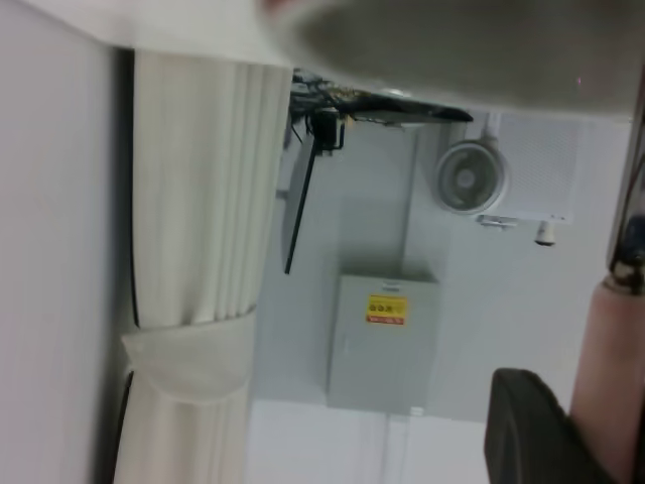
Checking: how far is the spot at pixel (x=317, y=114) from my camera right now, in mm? Approximately 2120 mm
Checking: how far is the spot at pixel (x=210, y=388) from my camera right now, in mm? Approximately 780 mm
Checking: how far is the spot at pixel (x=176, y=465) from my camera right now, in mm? Approximately 779 mm
